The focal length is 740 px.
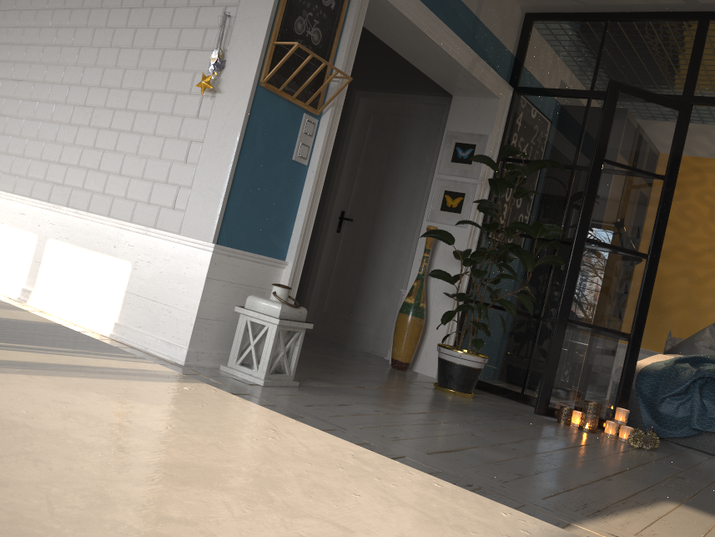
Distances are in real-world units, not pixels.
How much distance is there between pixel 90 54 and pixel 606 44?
3.69 m

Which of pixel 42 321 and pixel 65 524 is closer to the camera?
pixel 65 524

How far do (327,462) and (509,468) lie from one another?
2.85 m

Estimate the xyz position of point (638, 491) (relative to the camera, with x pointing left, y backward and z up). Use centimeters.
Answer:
(-121, -326, -95)

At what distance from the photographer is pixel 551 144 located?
5636 mm

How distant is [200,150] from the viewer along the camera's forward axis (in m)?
3.66

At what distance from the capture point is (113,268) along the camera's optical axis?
3907mm

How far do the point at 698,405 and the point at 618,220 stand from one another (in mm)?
1398

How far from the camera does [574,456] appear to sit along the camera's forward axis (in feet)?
12.3

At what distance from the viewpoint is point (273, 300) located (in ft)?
12.0

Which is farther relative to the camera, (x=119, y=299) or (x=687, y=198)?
(x=687, y=198)

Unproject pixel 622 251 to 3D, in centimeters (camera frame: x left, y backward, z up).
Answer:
(-180, -506, 12)

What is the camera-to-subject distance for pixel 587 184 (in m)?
4.98

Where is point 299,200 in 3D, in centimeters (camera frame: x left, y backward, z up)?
(32, -400, 37)

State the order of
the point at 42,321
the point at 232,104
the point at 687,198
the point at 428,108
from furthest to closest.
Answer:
the point at 687,198
the point at 428,108
the point at 232,104
the point at 42,321

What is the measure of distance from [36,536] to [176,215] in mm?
3574

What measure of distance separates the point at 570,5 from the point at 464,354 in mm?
2800

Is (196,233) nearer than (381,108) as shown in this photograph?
Yes

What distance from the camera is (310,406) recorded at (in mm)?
3299

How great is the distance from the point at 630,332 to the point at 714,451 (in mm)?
1037

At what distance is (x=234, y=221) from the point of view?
362cm

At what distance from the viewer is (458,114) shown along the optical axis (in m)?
5.93

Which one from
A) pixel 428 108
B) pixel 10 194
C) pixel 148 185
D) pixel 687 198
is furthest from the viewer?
pixel 687 198
